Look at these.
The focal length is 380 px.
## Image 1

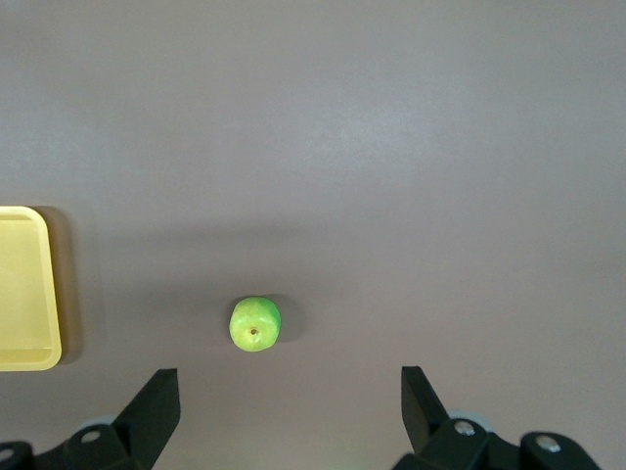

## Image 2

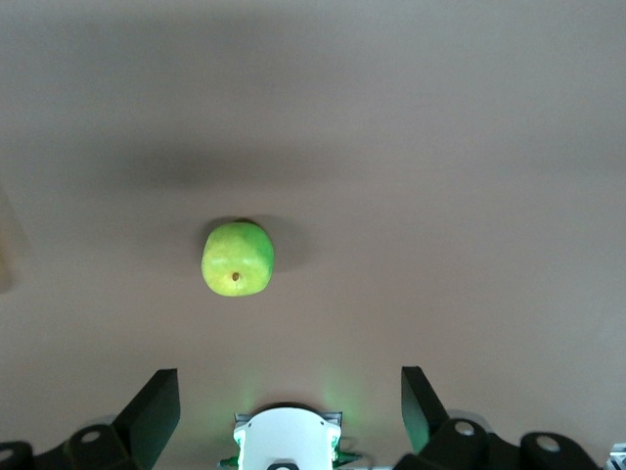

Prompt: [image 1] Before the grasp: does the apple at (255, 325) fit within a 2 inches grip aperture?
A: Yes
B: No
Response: B

